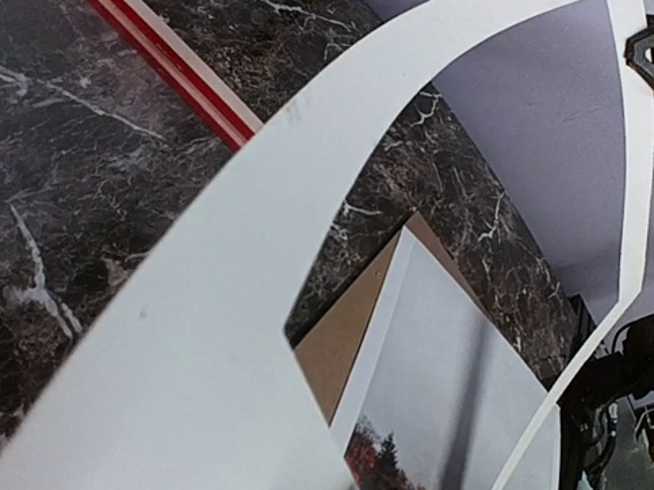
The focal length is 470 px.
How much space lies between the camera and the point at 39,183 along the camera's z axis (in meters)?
0.20

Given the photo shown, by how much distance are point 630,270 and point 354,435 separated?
0.903 ft

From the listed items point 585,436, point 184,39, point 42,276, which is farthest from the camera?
point 585,436

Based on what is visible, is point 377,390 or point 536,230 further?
point 536,230

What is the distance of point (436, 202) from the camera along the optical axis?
1.570ft

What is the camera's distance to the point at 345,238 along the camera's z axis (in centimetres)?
34.3

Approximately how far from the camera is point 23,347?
162 millimetres

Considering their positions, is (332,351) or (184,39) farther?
(184,39)

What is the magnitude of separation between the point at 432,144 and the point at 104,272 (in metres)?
0.44

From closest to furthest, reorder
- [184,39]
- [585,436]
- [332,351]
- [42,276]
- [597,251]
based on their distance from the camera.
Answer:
[42,276]
[332,351]
[184,39]
[585,436]
[597,251]

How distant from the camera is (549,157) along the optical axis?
2.248ft

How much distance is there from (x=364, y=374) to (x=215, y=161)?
165mm

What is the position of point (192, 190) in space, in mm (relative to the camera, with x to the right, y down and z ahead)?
(-79, -33, 265)

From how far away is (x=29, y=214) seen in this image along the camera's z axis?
0.619 feet

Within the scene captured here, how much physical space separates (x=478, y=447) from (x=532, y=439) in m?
0.10

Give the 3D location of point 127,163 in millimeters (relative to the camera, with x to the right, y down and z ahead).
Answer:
(-111, -47, 241)

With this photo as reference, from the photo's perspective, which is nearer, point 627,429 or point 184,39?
point 184,39

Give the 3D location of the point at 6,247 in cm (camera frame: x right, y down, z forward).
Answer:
(-14.4, -0.1, 17.4)

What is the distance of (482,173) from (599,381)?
325mm

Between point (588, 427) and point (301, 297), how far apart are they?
0.45m

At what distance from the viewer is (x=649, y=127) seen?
0.28 meters

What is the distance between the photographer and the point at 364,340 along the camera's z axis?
0.30 metres

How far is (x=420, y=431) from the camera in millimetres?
295
